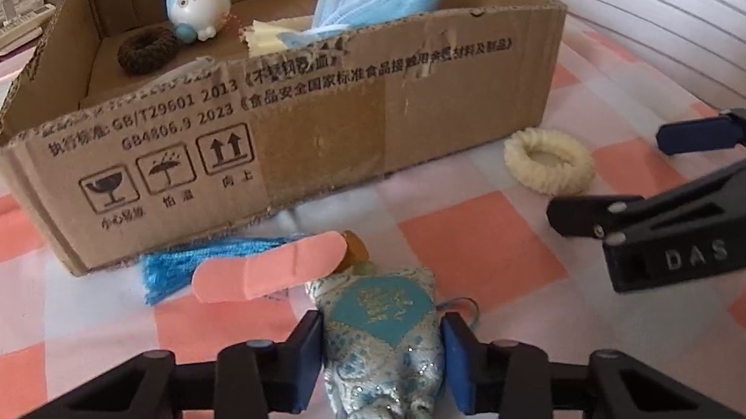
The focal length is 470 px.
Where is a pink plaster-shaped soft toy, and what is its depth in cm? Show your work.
Location: (270, 270)
Endpoints: (266, 250), (276, 292)
Size in the image = sqrt((276 - 266)^2 + (292 - 250)^2) = 43 px
Actual size: about 1.6 cm
Distance = focal length * actual size / size in the image = 470 * 1.6 / 43 = 17.5 cm
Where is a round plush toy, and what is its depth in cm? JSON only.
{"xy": [200, 4], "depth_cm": 27.4}
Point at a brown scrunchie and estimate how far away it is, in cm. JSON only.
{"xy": [147, 52], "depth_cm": 26.1}
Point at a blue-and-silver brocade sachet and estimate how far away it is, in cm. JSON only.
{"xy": [384, 343], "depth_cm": 13.3}
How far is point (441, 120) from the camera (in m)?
0.21
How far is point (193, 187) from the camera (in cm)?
17.5
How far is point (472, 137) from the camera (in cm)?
22.7
